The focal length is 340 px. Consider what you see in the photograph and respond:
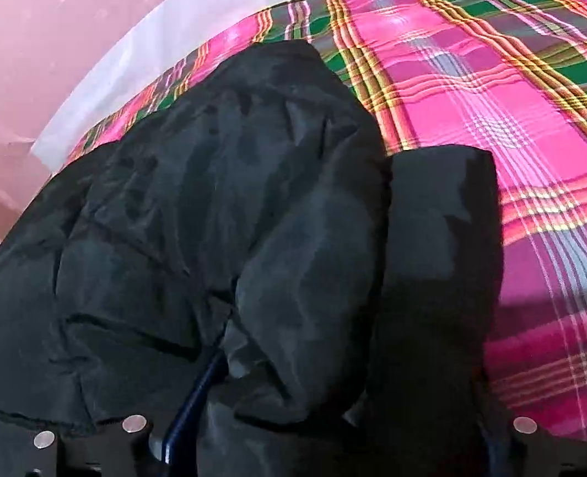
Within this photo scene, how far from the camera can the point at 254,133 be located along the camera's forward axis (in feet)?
0.421

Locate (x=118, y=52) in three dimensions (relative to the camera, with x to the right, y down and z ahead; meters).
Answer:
(-0.434, -0.459, 0.657)

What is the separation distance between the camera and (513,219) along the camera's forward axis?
0.124 meters

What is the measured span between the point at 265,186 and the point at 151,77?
2.587 ft

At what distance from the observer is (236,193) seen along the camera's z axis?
0.415 ft

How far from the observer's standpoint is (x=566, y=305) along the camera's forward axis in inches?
3.64

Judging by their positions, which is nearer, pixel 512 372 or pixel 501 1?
pixel 512 372

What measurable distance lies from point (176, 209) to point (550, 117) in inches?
7.97

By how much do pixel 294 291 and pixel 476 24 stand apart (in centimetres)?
32.8

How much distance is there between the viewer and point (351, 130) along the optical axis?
4.66 inches

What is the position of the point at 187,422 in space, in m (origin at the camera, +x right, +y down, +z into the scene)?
(-0.028, 0.044, 0.072)

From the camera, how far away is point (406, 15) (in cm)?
32.8

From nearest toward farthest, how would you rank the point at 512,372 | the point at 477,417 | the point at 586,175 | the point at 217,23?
the point at 477,417 < the point at 512,372 < the point at 586,175 < the point at 217,23

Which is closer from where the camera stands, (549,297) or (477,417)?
(477,417)

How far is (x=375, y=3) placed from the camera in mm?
390

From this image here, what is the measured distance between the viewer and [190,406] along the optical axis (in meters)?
0.076

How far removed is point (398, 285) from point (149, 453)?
82 millimetres

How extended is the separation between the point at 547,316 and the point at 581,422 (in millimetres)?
42

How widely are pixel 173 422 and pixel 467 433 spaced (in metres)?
0.074

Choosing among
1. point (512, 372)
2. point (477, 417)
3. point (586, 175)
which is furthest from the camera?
point (586, 175)

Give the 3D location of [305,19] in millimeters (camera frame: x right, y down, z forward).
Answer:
(9, -351, 462)

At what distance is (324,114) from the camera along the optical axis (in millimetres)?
122
